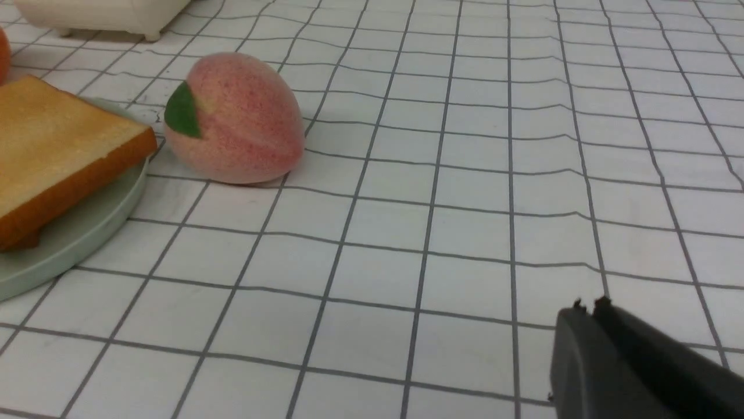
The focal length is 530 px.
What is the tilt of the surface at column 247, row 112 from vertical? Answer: roughly 33 deg
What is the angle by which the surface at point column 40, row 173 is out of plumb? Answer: roughly 86 deg
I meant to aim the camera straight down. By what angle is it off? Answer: roughly 47 deg
